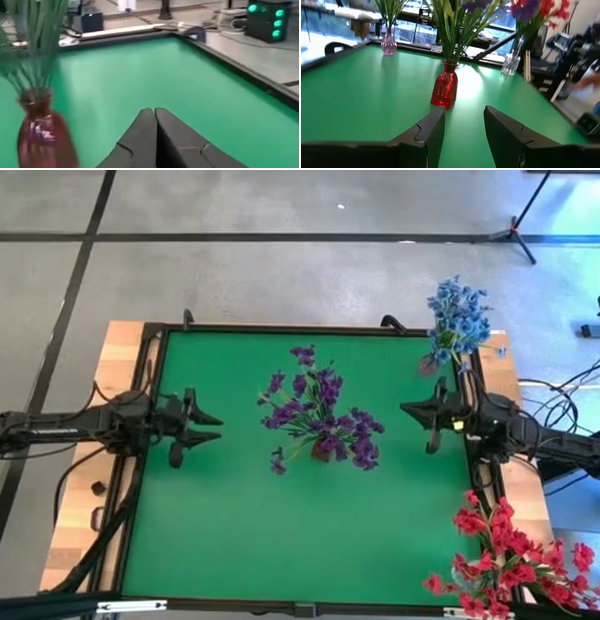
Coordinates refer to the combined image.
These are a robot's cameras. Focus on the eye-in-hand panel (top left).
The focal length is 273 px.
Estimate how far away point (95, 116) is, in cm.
43.3
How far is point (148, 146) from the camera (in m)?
0.07
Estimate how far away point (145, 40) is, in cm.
80.9
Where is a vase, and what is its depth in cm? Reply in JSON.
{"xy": [46, 143], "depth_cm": 26.7}
